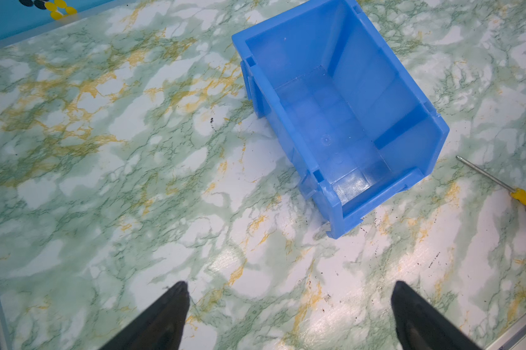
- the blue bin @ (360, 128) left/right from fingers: right by 12.8 cm
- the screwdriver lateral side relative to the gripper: right
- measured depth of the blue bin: 33.3 cm
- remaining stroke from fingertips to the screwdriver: 21.3 cm
